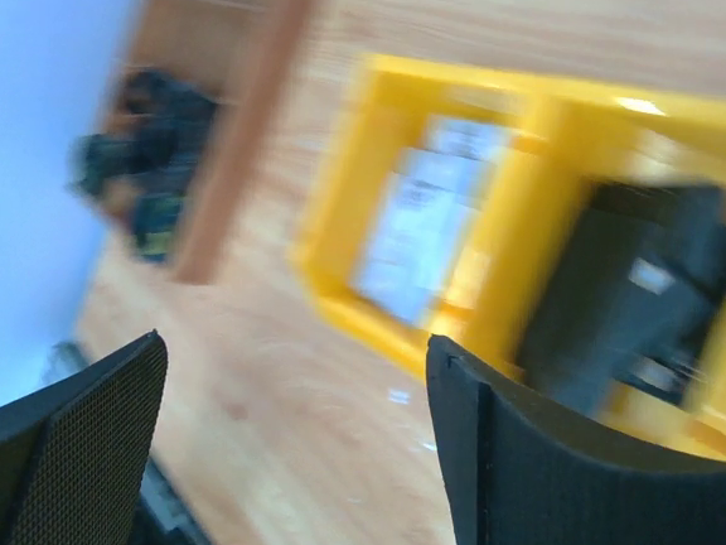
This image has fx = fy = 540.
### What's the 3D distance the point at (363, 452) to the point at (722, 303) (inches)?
About 9.7 inches apart.

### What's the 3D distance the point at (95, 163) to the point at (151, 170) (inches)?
About 5.4 inches apart.

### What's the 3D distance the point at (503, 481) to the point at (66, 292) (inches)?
About 29.5 inches apart.

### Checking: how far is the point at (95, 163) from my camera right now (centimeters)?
It's 59.2 centimeters away.

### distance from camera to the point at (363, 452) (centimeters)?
Estimated at 40.3 centimeters.

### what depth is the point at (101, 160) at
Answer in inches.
About 23.2 inches.

